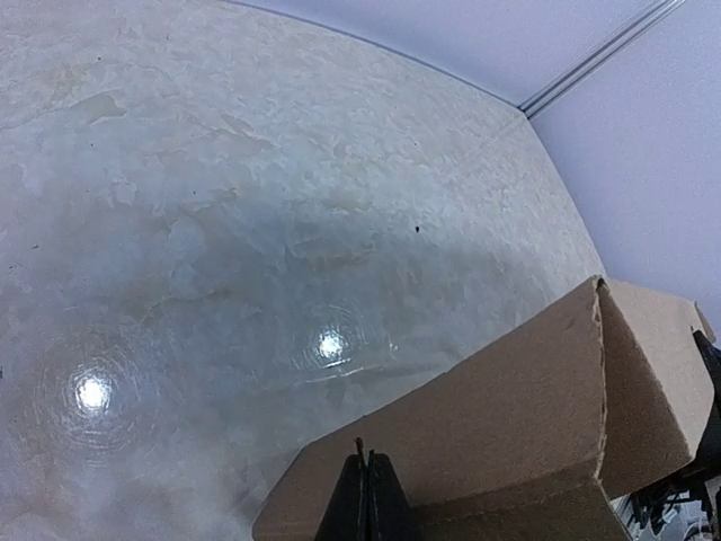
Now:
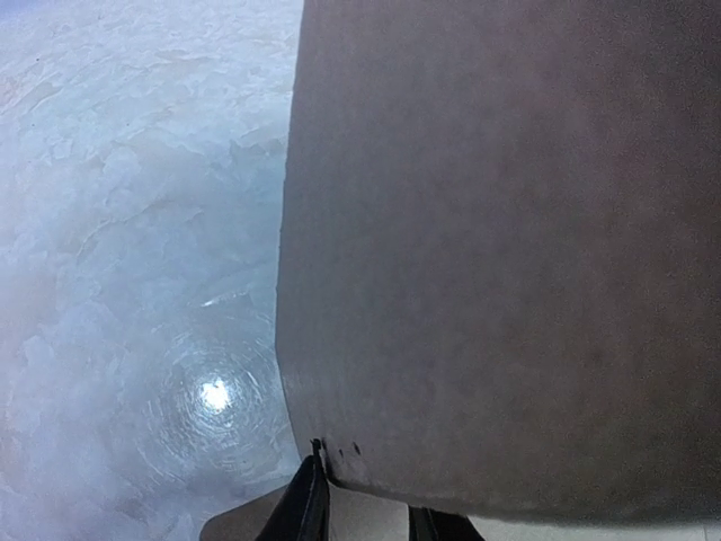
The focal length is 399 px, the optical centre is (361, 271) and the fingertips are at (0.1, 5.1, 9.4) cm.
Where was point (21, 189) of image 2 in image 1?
[77, 222]
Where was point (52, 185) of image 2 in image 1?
[113, 231]
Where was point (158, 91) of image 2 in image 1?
[223, 165]
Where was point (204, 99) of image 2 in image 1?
[264, 192]
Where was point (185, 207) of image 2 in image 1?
[245, 303]
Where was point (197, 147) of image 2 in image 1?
[258, 243]
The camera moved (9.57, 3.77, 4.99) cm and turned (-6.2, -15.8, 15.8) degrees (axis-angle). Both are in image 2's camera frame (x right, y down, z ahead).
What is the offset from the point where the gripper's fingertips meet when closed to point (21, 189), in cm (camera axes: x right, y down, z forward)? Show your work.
In image 1: (77, 222)
Lens distortion: too large to triangulate
Depth ≈ 17.9 cm
Right of the camera ≈ -21.0 cm
Down from the camera ≈ -5.0 cm
From the fingertips = (right, down, depth) - fingertips = (-21.0, -5.0, 17.9) - (0.1, 5.1, 9.4) = (-21.1, -10.1, 8.5) cm
Between the fingers? no
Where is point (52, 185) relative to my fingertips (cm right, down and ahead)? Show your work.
In image 1: (113, 231)
Lens distortion: too large to triangulate
Depth ≈ 18.6 cm
Right of the camera ≈ -18.7 cm
Down from the camera ≈ -5.2 cm
From the fingertips = (right, down, depth) - fingertips = (-18.7, -5.2, 18.6) - (0.1, 5.1, 9.4) = (-18.8, -10.3, 9.2) cm
Between the fingers? no
